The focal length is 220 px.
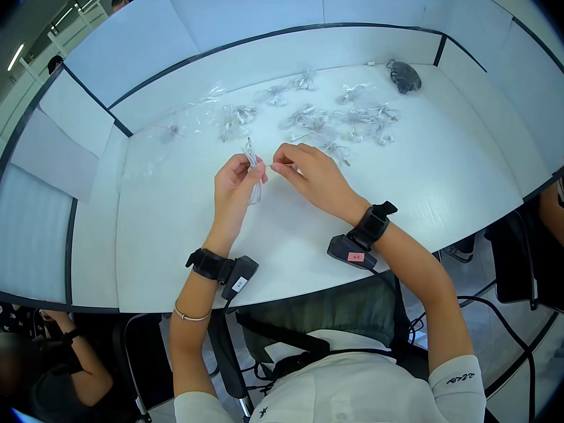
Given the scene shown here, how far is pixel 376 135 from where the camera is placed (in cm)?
36.9

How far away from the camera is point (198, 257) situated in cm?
26.6

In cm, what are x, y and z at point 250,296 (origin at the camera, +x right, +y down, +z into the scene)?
(-4.8, 13.2, 31.7)

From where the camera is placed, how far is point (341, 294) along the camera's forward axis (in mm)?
425

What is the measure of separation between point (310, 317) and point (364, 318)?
11.1 cm

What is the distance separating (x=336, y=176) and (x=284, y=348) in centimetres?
33.3

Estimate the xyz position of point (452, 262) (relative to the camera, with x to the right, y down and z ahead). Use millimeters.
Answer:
(767, 229, 733)

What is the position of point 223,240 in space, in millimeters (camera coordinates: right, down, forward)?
(-75, 37, 273)

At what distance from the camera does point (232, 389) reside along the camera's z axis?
0.32 meters

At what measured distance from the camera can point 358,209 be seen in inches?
11.04

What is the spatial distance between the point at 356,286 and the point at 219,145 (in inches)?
16.28

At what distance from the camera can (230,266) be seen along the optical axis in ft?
0.95

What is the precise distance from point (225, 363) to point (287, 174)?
13.79 inches

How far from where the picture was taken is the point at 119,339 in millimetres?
394

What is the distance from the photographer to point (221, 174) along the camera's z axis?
0.28 metres

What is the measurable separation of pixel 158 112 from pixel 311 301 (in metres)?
0.60

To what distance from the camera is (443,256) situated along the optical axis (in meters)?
0.76
